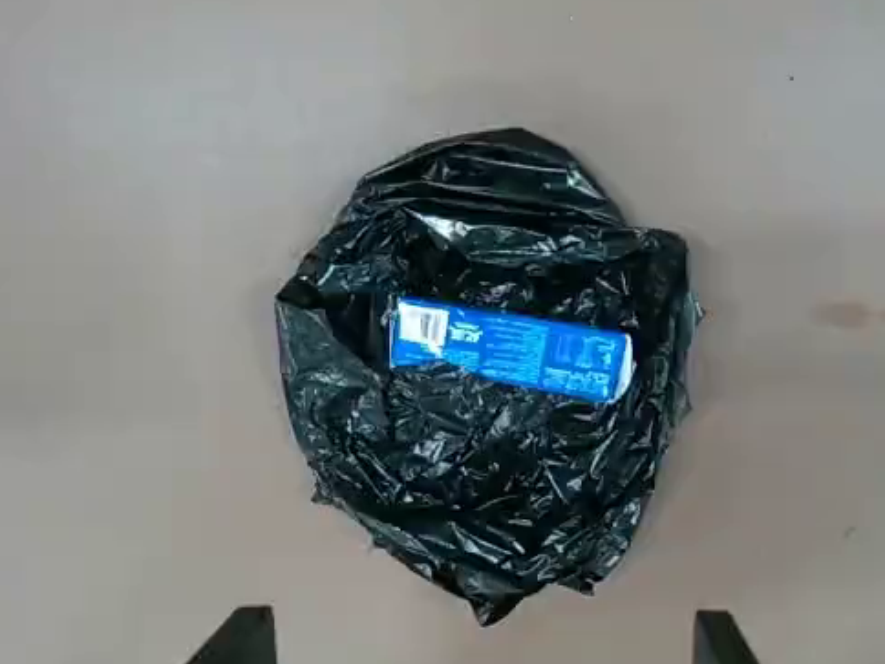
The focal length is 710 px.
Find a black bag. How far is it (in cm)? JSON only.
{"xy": [500, 489], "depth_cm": 62.8}
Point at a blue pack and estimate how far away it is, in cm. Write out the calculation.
Location: (509, 348)
Opposite edges: (390, 329), (631, 371)
Apparent size = √((631 − 390)² + (371 − 329)²) = 245 px
Physical size ≈ 18.5 cm
Depth = focal length × physical size ÷ apparent size = 710 × 18.5 ÷ 245 = 53.6 cm
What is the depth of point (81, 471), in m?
0.627
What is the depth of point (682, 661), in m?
0.697
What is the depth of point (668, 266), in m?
0.548
